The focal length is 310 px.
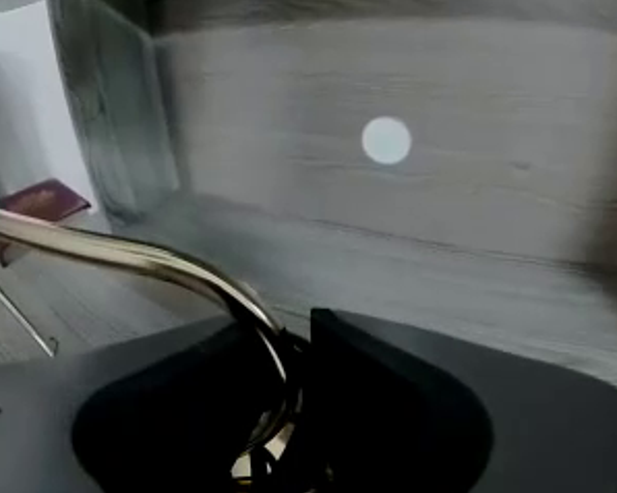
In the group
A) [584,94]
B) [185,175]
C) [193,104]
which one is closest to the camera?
[584,94]

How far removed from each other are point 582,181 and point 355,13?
0.871 feet

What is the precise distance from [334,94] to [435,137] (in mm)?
107

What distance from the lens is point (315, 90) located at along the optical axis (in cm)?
28.1

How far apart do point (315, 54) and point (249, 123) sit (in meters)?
0.118

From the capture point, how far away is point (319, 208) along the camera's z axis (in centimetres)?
37.7

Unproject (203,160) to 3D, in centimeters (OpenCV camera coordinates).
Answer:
(-14.4, -11.3, 40.4)

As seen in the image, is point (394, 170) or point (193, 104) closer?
point (394, 170)

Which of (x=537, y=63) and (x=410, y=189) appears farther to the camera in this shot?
(x=410, y=189)

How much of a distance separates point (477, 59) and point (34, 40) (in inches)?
30.34

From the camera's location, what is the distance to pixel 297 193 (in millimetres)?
376

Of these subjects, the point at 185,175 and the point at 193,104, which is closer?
the point at 193,104

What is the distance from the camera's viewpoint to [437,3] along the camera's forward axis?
0.189 meters

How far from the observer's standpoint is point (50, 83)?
0.455m

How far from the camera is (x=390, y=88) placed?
0.253m

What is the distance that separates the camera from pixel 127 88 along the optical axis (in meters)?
0.317

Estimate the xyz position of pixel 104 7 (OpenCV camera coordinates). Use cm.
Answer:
(-23.6, -25.2, 24.3)

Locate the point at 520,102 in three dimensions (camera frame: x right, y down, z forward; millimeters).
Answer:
(185, -112, 218)

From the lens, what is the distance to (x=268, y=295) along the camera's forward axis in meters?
0.322

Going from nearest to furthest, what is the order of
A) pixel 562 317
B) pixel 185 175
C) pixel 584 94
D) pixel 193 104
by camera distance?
1. pixel 584 94
2. pixel 562 317
3. pixel 193 104
4. pixel 185 175

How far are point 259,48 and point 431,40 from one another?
172 mm

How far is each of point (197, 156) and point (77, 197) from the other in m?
0.260

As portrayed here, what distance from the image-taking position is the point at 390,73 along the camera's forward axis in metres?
0.244
